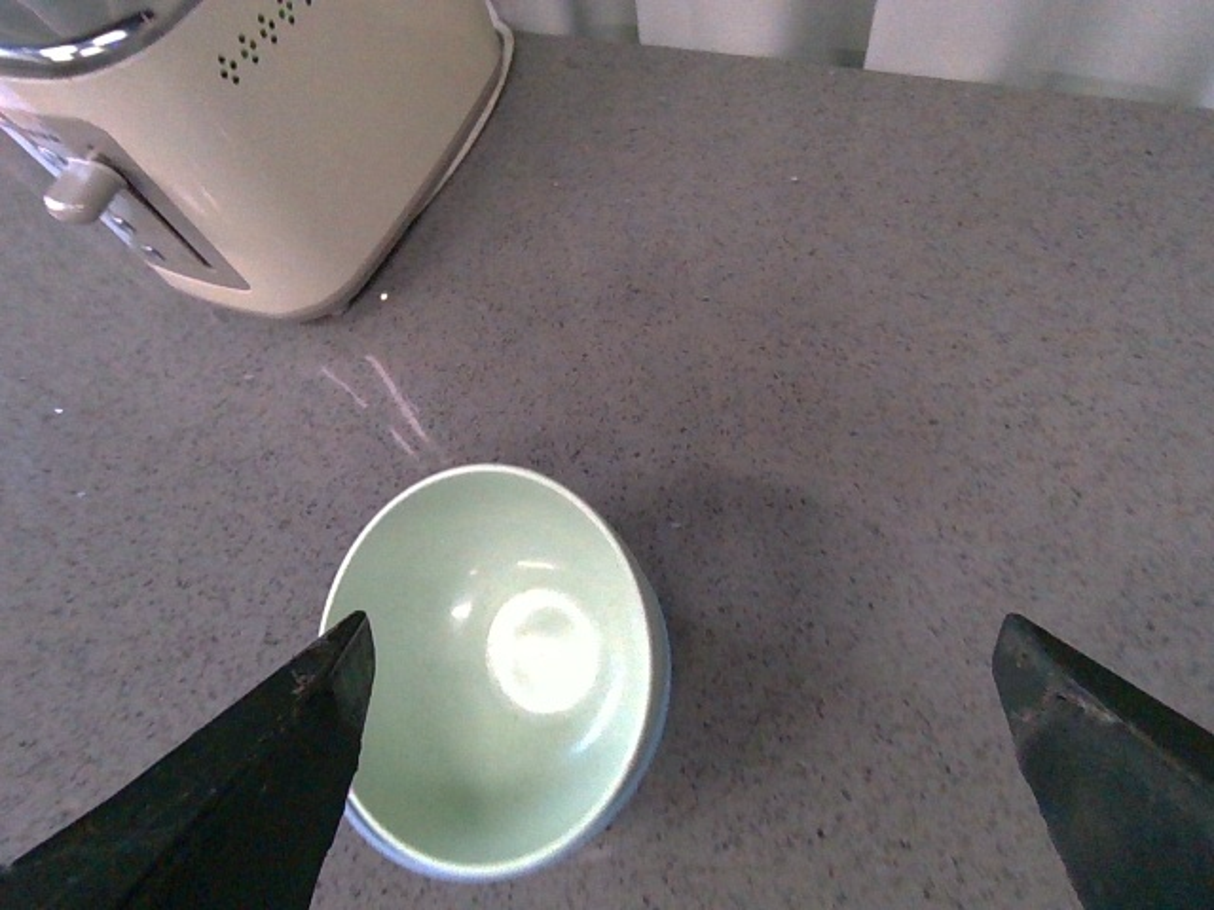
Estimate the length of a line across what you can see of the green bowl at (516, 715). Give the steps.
Physical span: about 13.3 cm
Edge pixels: (470, 468), (527, 871)
Span in pixels = sqrt((527 - 470)^2 + (871 - 468)^2) = 407 px
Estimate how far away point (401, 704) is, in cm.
29.7
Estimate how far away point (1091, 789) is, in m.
0.082
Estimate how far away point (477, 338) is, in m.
0.416
